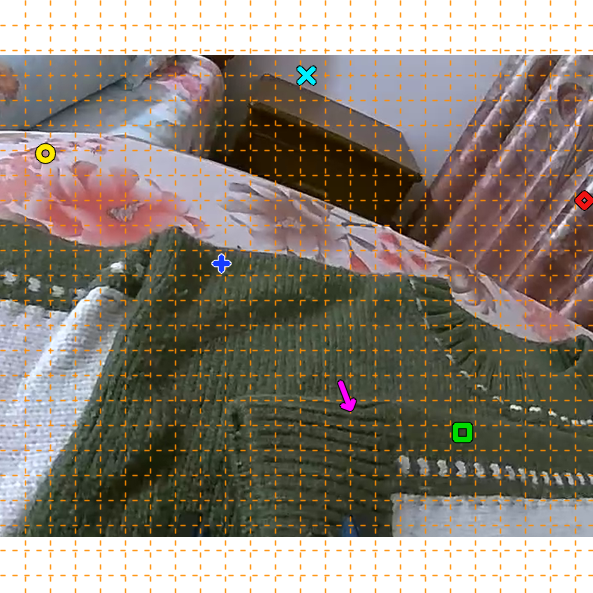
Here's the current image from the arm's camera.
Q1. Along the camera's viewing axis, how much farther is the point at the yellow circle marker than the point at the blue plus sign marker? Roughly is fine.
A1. My estimate is 4 cm.

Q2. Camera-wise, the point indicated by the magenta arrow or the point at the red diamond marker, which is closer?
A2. The point indicated by the magenta arrow is nearer.

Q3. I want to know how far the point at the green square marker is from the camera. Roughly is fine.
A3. About 17 cm.

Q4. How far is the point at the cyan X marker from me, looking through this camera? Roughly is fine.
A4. The depth is 150 cm.

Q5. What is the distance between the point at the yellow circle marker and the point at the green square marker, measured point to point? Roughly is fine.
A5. Estimated: 24 cm.

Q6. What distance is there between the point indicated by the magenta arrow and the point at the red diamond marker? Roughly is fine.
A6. That's roughly 88 cm.

